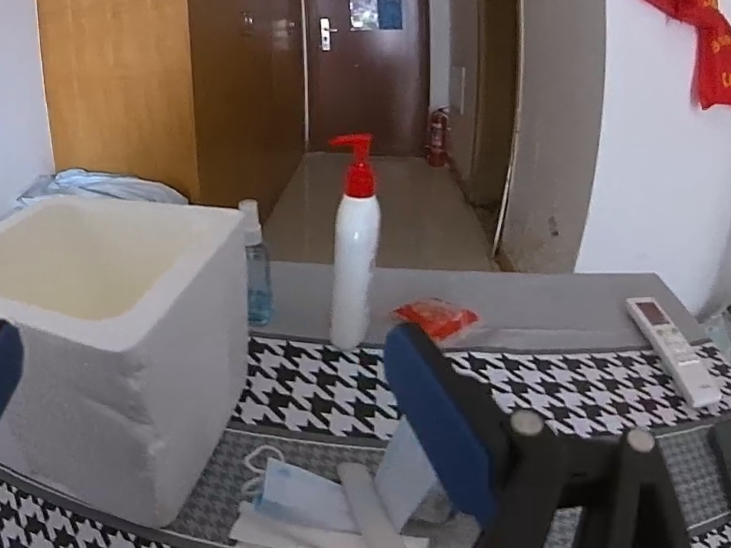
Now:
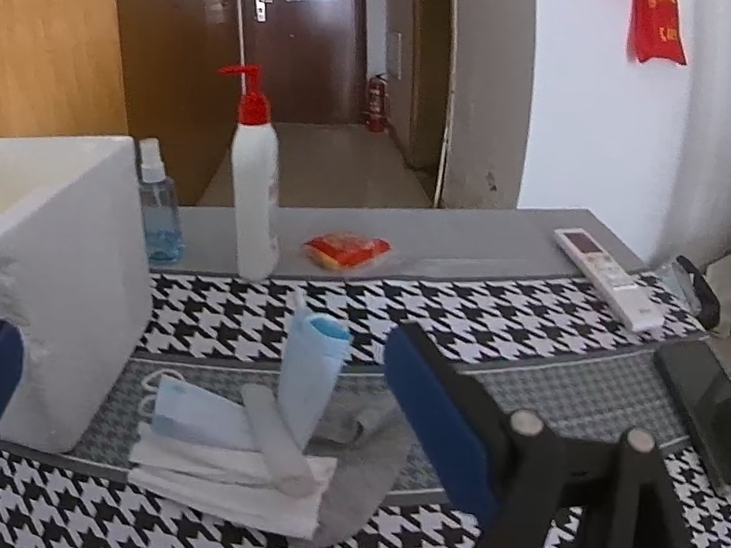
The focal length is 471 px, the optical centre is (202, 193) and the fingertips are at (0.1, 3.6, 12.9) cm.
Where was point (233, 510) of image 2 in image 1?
out of view
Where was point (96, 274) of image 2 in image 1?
[207, 359]
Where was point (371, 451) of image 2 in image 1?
[460, 532]
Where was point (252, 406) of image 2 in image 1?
[351, 487]
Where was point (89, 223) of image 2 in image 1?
[206, 314]
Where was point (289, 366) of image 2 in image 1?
[393, 452]
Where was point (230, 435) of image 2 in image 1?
[331, 518]
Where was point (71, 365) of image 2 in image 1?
[179, 450]
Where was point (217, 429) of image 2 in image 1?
[319, 512]
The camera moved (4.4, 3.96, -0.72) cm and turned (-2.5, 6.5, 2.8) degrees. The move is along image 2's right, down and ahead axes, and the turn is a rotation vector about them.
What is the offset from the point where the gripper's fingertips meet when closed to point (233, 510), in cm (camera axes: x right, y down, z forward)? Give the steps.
Same point in image 1: out of view, so can't triangulate
Estimated depth ≈ 20.5 cm
Right of the camera ≈ 1.6 cm
Down from the camera ≈ 16.6 cm
Offset = (right, down, depth) − fingertips = (1.6, 16.6, 20.5) − (0.1, 3.6, 12.9) = (1.5, 13.0, 7.6) cm
Is that point where the fingertips would close? no
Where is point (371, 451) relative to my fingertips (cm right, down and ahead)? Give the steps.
Same point in image 1: (460, 532)
Lens distortion: too large to triangulate
Estimated depth ≈ 24.1 cm
Right of the camera ≈ 10.2 cm
Down from the camera ≈ 15.7 cm
Offset = (right, down, depth) − fingertips = (10.2, 15.7, 24.1) − (0.1, 3.6, 12.9) = (10.1, 12.1, 11.2) cm
Is that point where the fingertips would close? no
